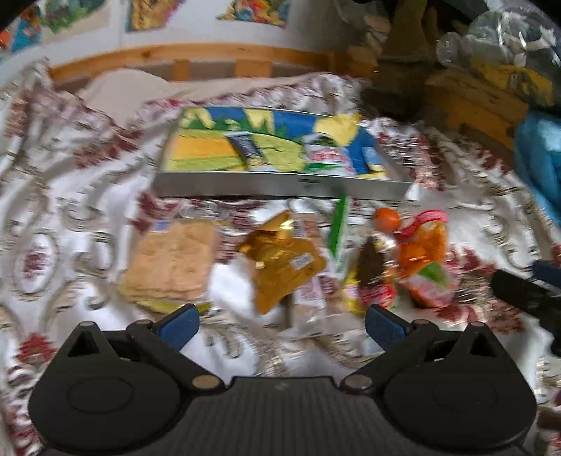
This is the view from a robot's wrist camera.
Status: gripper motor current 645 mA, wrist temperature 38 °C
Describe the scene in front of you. A table or bed-like surface is covered with a white cloth patterned with dark red flowers, and wooden furniture stands behind it. A grey-sided tray with a blue, green and yellow inside holds a few packets, and more colourful wrapped items are spread in front of it. Black rounded gripper parts show along the bottom of the view.
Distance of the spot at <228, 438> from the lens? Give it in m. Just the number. 0.04
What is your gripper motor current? 645 mA
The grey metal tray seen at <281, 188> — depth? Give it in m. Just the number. 0.31
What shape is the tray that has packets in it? Rectangular
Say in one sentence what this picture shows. It shows several wrapped packets and small colourful items on a flowered cloth, with a tray holding a few more packets behind them and your black gripper in the foreground.
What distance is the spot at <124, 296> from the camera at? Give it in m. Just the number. 0.18
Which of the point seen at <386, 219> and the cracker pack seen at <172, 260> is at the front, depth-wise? cracker pack
